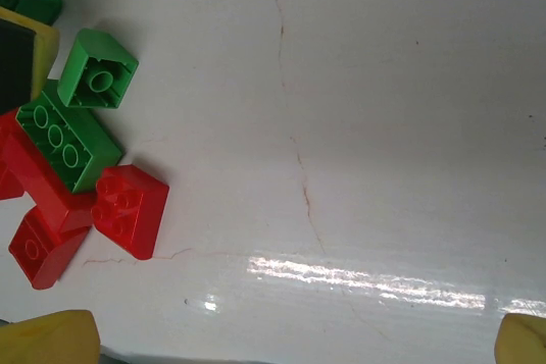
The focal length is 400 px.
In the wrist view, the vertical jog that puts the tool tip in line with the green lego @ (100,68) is 1.4 in up.
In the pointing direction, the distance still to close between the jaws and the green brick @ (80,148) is 5.2 in.
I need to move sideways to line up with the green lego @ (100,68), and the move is 4.0 in to the left.
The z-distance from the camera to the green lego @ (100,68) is 8.2 in.
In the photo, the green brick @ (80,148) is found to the left of the gripper.
